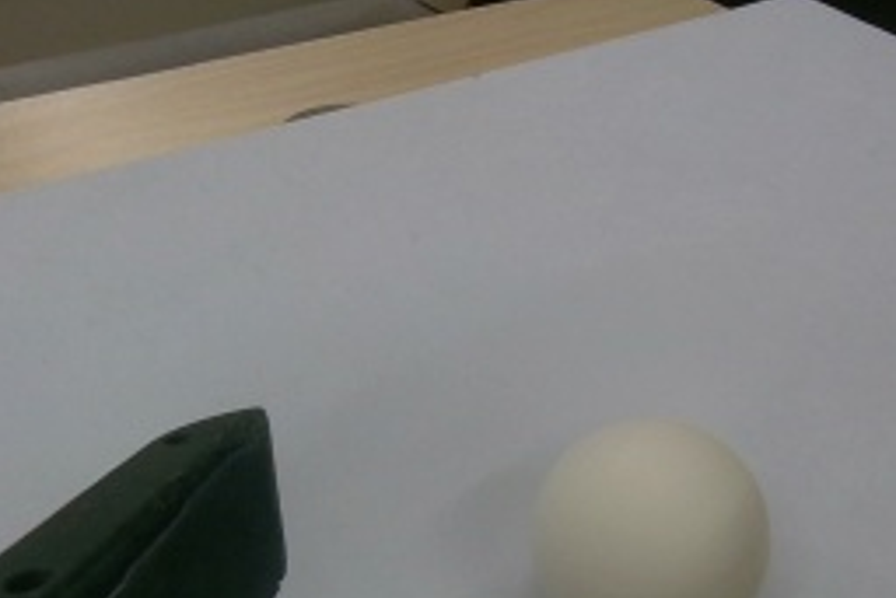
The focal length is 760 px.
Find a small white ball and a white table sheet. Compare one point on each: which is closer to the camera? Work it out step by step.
Small white ball: pixel (652, 536), depth ≈ 11.1 cm
White table sheet: pixel (799, 197), depth ≈ 24.3 cm
Comparison: 11.1 < 24.3
Closer to the camera: small white ball
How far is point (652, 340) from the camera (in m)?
0.19
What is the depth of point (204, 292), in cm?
18.7
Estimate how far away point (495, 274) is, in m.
0.20
